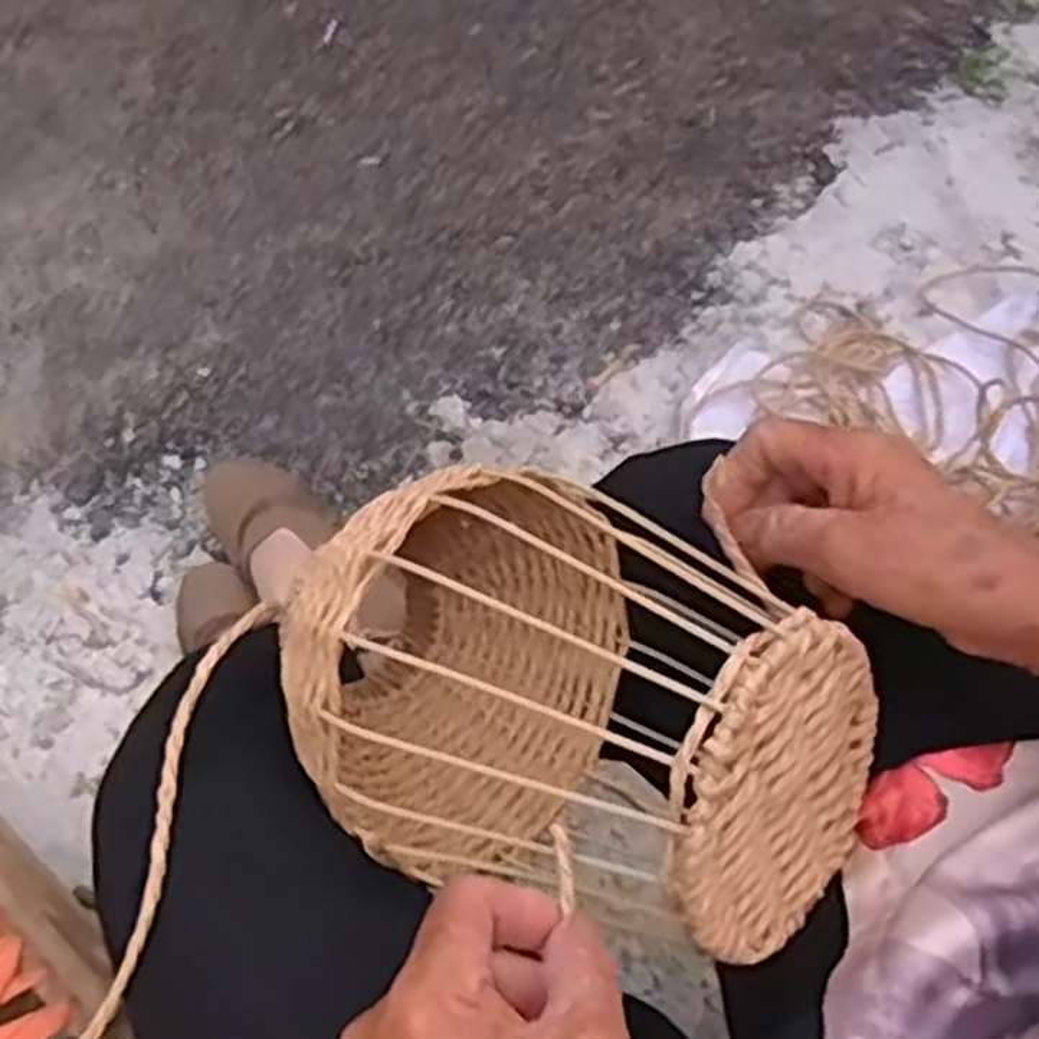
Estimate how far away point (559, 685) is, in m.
0.40
